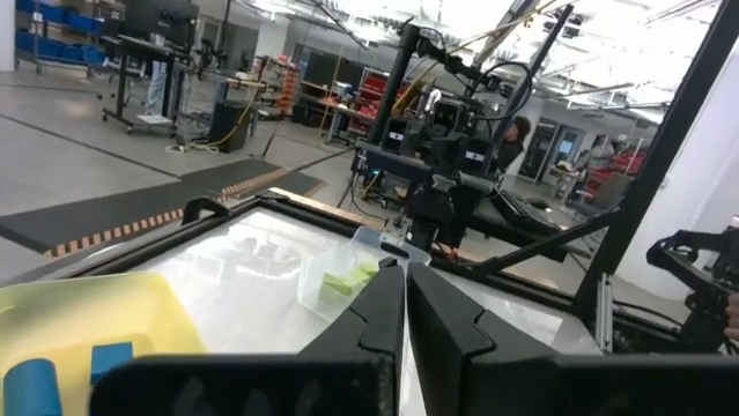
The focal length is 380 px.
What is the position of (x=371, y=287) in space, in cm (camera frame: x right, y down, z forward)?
(0.1, 1.8, 8.6)

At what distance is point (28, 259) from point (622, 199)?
6.773ft

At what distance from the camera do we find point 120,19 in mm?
3587

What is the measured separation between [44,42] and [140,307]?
5217 mm

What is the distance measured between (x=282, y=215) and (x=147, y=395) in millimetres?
634

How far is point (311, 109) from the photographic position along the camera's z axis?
4.89 metres

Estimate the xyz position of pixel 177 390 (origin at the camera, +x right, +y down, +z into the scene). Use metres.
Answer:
(-0.018, 0.017, 0.035)

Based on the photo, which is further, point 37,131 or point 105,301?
point 37,131

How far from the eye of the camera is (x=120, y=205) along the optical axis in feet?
6.76

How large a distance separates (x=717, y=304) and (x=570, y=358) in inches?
37.73

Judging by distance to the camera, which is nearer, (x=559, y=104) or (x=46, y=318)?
(x=46, y=318)

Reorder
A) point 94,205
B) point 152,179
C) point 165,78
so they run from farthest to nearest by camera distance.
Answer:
point 165,78
point 152,179
point 94,205

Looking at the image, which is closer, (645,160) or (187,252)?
(187,252)

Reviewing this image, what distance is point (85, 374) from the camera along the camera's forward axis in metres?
0.30

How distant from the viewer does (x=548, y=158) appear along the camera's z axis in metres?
4.47

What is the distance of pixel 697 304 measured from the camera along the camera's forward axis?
29.05 inches

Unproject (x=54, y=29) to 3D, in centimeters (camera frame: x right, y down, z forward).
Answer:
(-339.1, -192.7, 404.4)

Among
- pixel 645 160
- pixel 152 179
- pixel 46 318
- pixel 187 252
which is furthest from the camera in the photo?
pixel 152 179

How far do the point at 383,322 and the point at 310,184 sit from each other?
3097 mm

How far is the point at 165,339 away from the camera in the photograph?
35.0 centimetres

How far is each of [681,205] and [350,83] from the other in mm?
3753

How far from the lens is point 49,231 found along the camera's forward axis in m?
1.71

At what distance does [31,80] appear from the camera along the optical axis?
3.60m
